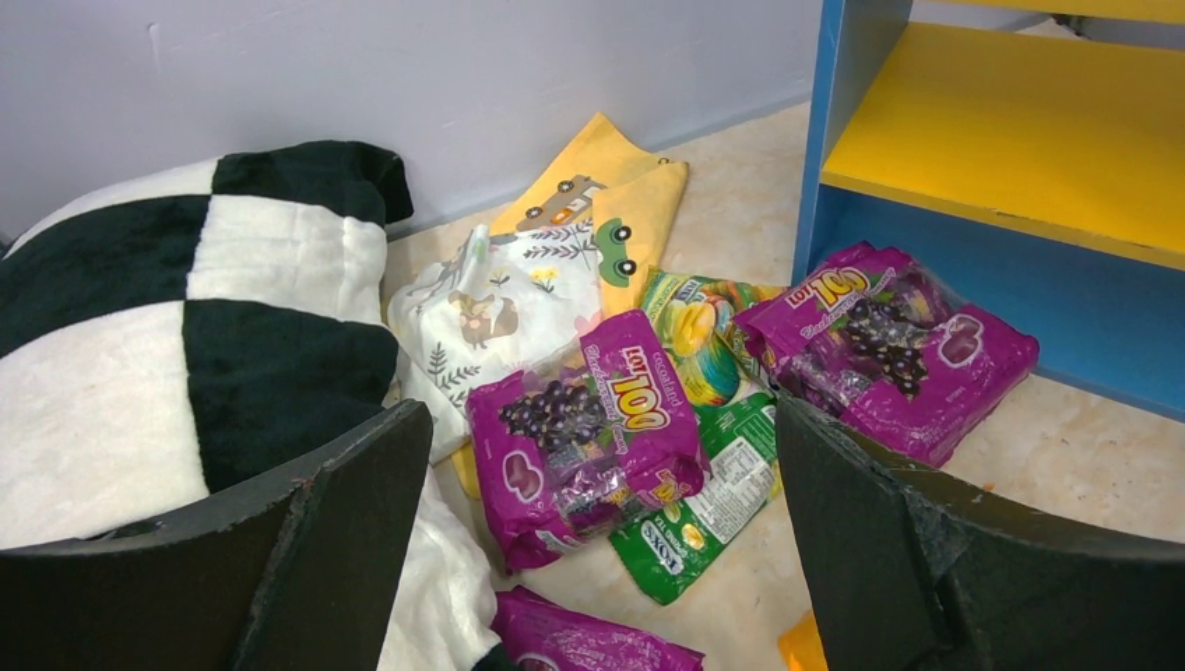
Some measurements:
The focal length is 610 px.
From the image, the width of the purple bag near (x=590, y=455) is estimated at 15.2 centimetres.
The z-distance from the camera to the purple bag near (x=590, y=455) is 40.2 centimetres.
